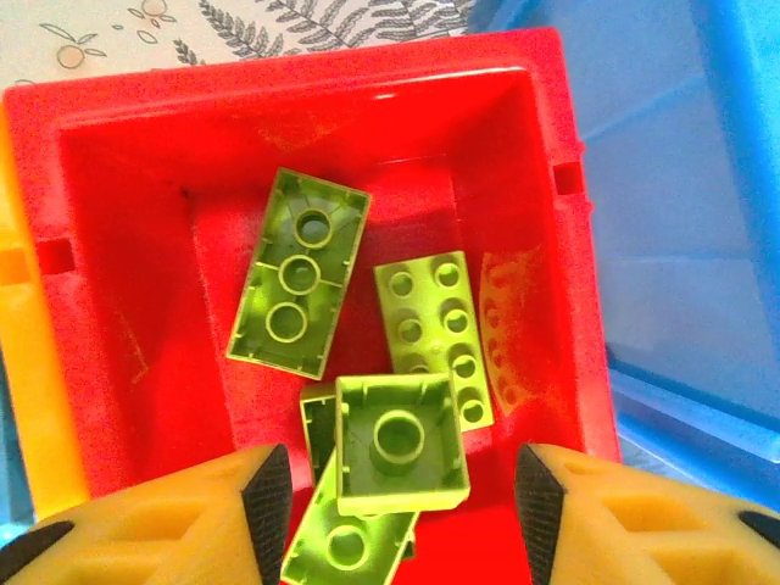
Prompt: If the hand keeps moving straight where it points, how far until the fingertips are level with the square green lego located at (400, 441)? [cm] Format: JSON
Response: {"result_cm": 3}

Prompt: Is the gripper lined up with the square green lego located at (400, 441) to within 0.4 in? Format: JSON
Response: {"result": false}

